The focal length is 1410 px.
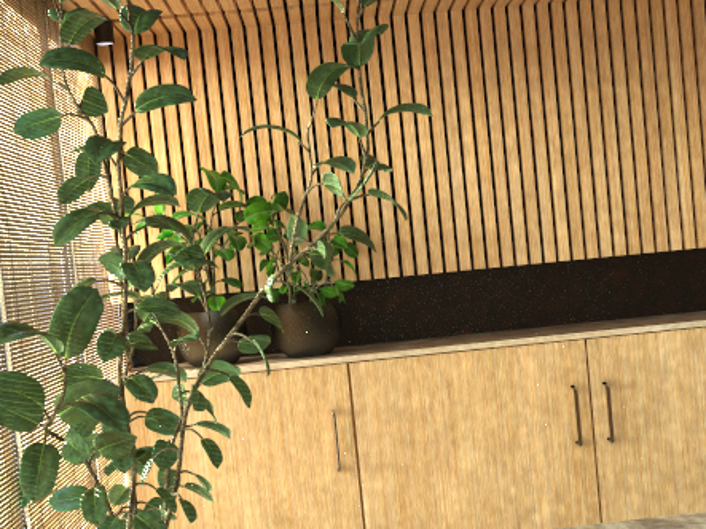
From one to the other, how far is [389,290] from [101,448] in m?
3.27

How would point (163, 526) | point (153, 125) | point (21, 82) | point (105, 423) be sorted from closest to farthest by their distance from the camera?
point (105, 423)
point (163, 526)
point (21, 82)
point (153, 125)

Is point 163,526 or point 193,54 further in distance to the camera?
point 193,54

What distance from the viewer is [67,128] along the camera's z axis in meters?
6.70

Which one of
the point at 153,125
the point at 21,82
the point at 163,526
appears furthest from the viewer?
the point at 153,125

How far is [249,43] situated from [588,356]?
2504mm

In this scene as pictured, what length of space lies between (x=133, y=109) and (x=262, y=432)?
2029mm

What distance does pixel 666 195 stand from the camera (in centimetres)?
788

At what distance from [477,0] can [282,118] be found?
4.22 feet

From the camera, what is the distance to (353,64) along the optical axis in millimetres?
5142

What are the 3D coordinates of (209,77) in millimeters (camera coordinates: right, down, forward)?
(-770, -1010, 7828)

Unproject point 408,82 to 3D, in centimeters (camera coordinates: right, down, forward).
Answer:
(31, -100, 784)

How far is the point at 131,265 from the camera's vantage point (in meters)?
4.81

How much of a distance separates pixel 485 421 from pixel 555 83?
2068 mm

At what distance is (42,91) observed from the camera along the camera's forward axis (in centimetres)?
619

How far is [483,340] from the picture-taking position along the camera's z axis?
7410 millimetres

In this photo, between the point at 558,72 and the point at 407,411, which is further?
the point at 558,72

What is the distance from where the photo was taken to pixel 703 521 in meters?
3.89

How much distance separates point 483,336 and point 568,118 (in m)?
1.31

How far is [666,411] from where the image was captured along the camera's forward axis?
7.26 metres

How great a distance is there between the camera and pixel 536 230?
25.8 feet

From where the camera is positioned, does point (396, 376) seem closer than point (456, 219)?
Yes

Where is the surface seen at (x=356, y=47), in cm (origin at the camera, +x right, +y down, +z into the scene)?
(2, -77, 509)
